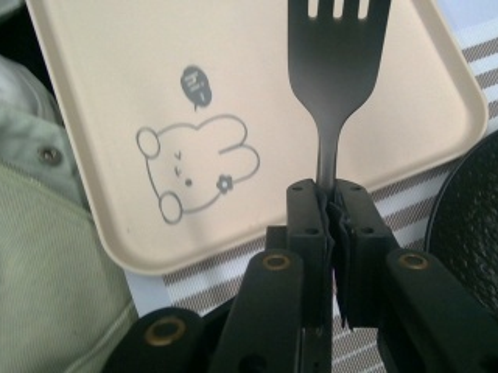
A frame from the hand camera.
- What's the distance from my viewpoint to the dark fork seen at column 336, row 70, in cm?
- about 9.4 centimeters
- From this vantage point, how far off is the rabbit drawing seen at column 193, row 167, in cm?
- about 22.5 centimeters
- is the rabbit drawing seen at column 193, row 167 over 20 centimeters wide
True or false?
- false
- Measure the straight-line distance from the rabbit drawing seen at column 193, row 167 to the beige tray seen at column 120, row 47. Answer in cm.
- about 10.3 centimeters
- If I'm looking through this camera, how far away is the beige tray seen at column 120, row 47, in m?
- about 0.238 meters
